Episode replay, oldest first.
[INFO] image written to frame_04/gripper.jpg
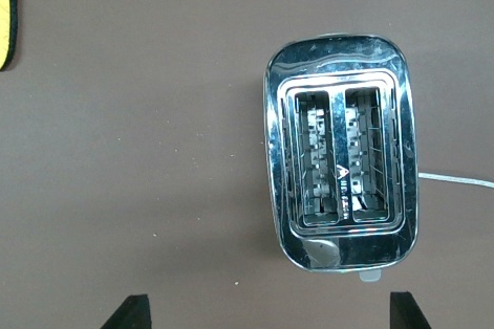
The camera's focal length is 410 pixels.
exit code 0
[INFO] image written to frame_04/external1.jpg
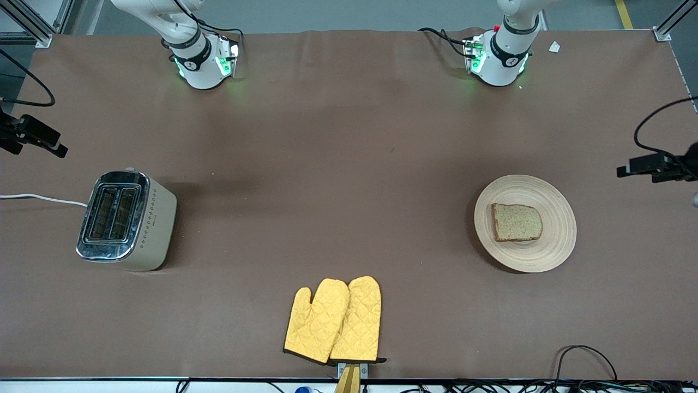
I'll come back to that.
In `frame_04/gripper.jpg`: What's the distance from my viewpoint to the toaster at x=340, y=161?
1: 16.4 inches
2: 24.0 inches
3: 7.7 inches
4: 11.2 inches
1: 16.4 inches
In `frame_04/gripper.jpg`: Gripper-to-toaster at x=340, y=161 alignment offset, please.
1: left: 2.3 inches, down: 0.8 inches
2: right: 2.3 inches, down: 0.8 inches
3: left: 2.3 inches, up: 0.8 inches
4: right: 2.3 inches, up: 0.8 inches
4: right: 2.3 inches, up: 0.8 inches
